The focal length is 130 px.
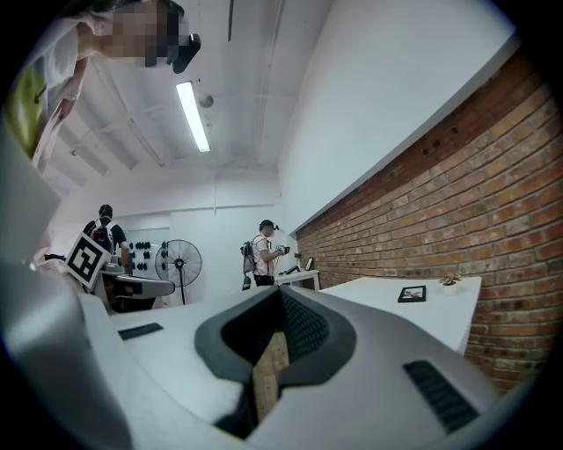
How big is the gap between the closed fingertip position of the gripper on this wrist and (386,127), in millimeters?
854

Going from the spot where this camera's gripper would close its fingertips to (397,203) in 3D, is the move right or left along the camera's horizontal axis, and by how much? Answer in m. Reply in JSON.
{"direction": "right", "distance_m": 0.676}

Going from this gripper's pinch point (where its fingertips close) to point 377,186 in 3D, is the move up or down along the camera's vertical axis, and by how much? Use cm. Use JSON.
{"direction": "up", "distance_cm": 28.9}

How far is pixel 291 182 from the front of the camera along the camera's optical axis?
6.867 ft

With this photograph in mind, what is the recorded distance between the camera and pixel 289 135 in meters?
1.954

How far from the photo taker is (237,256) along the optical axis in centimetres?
234.2

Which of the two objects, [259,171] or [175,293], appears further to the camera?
[259,171]

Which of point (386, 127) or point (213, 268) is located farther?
point (213, 268)

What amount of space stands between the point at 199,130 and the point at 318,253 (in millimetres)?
2417

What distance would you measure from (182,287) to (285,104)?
326.5 centimetres

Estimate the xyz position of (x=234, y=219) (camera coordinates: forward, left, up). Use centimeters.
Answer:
(252.8, 98.5, 5.0)

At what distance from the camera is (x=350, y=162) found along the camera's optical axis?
2.663 feet

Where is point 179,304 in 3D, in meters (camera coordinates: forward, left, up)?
(1.842, 1.966, -1.553)

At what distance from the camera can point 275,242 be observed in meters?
2.552

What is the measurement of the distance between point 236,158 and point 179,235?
79.89 inches

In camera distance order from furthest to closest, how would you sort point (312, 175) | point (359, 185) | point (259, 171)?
point (259, 171), point (312, 175), point (359, 185)

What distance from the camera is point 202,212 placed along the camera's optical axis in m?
2.426

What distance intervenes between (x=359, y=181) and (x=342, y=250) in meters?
0.675

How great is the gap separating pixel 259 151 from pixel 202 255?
2.323 metres

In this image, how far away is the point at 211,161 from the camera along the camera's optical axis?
2667 millimetres

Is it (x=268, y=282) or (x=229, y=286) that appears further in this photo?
(x=229, y=286)

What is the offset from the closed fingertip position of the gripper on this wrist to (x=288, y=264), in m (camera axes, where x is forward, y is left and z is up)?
(2.308, -0.100, -0.762)

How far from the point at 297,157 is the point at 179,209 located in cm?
249.5

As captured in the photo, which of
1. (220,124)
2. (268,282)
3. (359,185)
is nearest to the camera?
(359,185)

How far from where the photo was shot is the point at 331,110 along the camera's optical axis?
2.901 ft

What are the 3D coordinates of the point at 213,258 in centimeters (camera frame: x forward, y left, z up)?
(223.3, 131.1, -68.8)

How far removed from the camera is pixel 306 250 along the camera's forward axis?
6.851 ft
